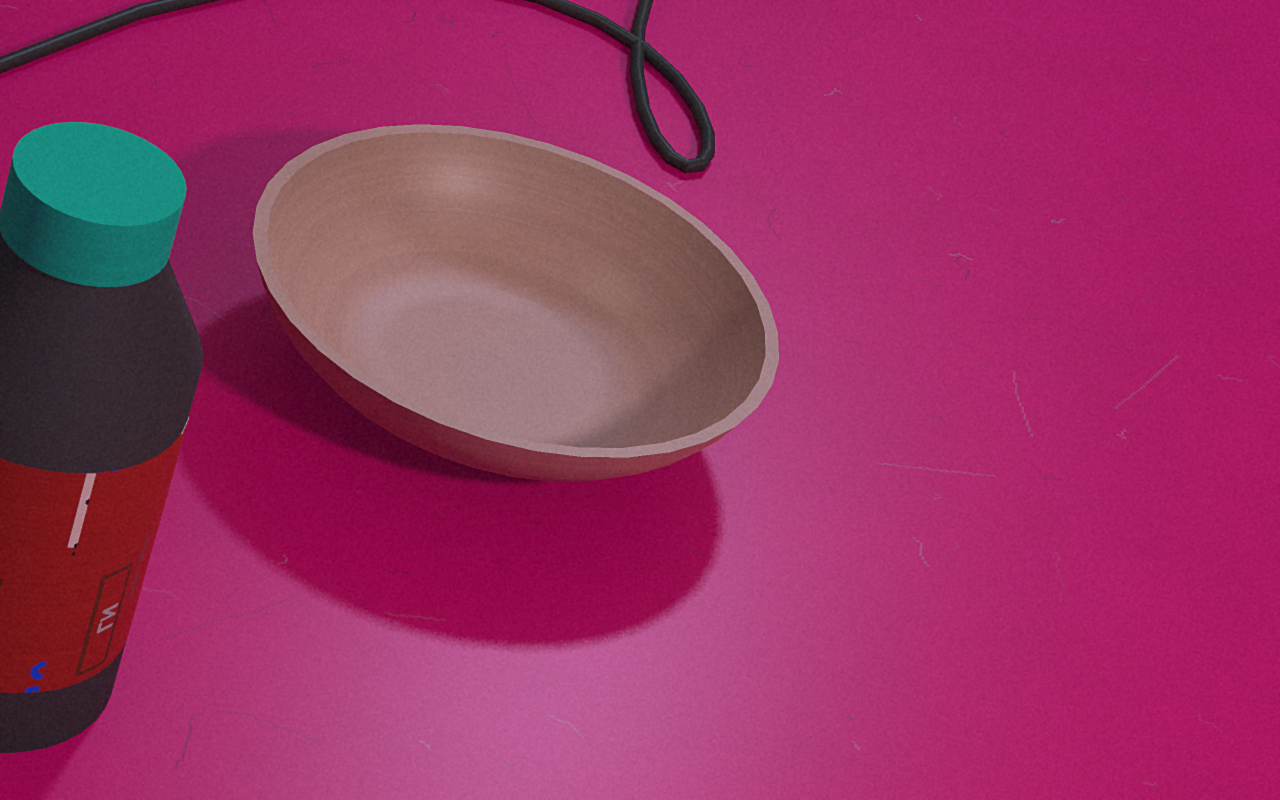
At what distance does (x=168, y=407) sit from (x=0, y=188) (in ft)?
0.620

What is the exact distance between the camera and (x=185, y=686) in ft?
2.452

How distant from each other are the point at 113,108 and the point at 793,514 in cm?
18.4

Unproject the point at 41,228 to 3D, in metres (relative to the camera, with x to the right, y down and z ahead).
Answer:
(-0.101, -0.029, 0.665)

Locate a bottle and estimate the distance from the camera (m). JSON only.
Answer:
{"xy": [84, 413], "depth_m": 0.674}

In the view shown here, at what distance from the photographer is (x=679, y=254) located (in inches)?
34.49

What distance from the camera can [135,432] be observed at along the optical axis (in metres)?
0.681

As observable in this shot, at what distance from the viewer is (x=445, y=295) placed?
86.7 cm

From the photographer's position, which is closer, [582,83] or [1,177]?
[1,177]

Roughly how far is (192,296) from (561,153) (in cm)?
9.2

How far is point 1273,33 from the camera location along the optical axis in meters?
1.089

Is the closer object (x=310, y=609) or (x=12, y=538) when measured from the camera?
(x=12, y=538)

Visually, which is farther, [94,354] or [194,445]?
[194,445]

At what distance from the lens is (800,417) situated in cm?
87.6

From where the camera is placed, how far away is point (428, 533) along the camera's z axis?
80.5 cm

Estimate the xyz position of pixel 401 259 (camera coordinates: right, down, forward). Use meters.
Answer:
(-0.052, -0.031, 0.869)

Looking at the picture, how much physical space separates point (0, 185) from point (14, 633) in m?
0.183

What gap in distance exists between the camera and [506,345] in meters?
0.859
